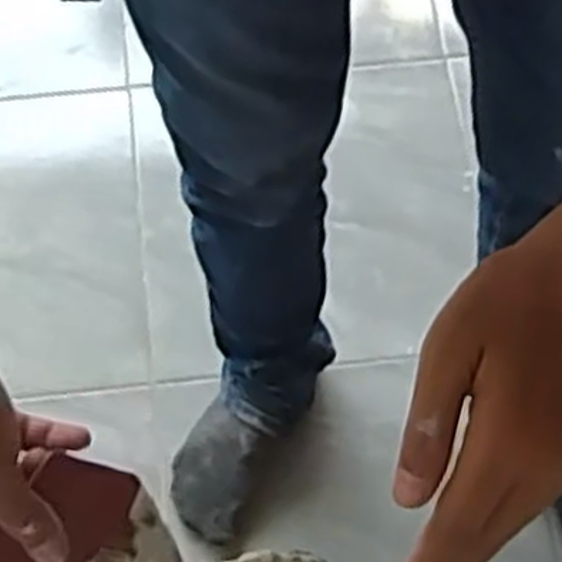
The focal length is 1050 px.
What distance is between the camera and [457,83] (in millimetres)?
1307

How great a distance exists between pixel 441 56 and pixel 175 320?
1.570ft

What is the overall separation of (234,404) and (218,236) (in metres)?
0.25

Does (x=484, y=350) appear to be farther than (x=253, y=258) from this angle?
No

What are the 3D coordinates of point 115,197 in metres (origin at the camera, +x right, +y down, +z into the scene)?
(-0.200, -0.100, 1.275)

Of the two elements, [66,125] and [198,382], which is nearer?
[198,382]

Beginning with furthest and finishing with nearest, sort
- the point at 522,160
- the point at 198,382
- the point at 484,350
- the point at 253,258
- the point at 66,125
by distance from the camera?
the point at 66,125, the point at 198,382, the point at 253,258, the point at 522,160, the point at 484,350

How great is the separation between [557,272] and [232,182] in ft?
1.37

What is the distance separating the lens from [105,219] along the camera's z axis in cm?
126.7

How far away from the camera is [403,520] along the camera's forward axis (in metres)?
1.04

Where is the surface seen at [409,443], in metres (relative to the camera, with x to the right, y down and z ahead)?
(0.048, 0.062, 0.397)

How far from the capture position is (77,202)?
1.27 m

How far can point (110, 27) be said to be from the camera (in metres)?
1.36

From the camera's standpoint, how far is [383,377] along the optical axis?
1140 mm

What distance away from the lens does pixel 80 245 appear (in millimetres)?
1256

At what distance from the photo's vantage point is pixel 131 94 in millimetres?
1301

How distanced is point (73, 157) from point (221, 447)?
16.88 inches

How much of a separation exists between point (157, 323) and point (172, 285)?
46mm

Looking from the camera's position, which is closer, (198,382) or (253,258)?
(253,258)

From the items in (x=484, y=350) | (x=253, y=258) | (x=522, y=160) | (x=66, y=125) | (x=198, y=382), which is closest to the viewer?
(x=484, y=350)

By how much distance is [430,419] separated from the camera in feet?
1.28

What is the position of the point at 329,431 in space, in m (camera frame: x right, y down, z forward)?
(0.051, 0.159, 1.105)

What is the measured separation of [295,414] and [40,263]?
378mm
